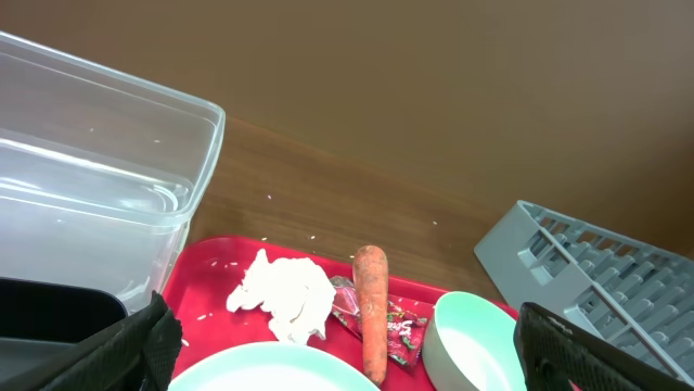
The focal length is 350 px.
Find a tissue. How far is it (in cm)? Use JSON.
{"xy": [284, 293], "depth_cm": 28.3}
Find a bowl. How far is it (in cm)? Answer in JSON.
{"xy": [475, 350], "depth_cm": 35.6}
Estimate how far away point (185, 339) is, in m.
0.246
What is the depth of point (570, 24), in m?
0.555
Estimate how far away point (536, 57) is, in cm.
57.9
